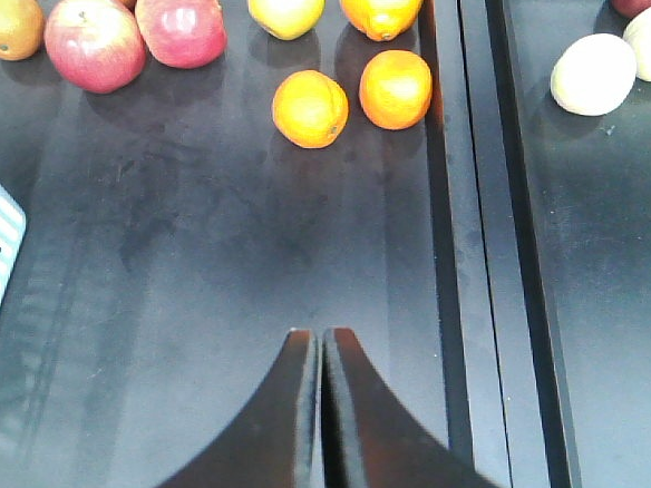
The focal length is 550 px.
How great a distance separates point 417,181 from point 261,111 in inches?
7.19

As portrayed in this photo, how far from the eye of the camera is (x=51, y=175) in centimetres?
56.1

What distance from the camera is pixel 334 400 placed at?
9.2 centimetres

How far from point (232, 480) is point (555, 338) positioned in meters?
0.47

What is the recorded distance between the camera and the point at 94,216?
21.34 inches

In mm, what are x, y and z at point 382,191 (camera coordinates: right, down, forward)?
(57, -53, 552)

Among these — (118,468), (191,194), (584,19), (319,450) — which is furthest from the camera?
(584,19)

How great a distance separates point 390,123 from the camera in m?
0.55

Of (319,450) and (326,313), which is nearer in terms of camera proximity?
(319,450)

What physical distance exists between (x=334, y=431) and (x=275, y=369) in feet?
0.05

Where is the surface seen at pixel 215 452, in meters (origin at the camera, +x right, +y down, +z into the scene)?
(-0.014, 0.027, 0.073)

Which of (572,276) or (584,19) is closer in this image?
(572,276)

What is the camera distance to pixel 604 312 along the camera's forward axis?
1.636ft

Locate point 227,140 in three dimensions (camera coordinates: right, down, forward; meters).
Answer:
(-0.102, -0.108, 0.578)

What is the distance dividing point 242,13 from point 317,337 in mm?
403

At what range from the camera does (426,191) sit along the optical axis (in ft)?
1.81

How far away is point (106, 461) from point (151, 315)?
0.12 m

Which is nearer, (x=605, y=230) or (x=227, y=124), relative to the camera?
(x=605, y=230)

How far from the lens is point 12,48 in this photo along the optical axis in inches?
23.13

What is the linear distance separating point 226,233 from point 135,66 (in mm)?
205

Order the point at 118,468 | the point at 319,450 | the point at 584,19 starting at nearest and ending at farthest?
the point at 319,450
the point at 118,468
the point at 584,19

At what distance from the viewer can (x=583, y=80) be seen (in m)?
0.54

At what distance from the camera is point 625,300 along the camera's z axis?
0.50 meters
